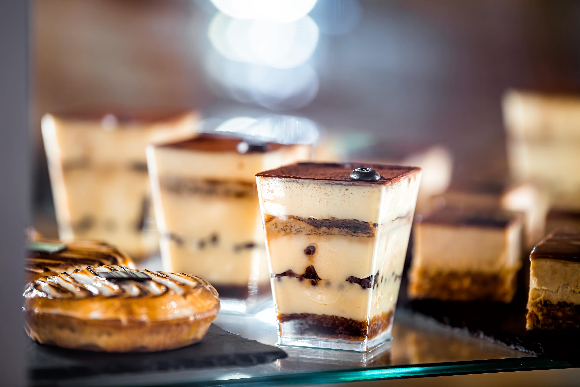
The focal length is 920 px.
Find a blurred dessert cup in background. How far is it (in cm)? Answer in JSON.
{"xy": [108, 173], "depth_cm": 49.5}
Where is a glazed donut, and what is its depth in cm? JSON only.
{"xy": [119, 310], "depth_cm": 33.1}
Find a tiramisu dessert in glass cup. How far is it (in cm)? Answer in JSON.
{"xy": [336, 249], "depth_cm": 35.7}
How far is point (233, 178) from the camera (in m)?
0.423
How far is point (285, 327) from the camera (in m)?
0.371
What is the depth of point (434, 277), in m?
0.464
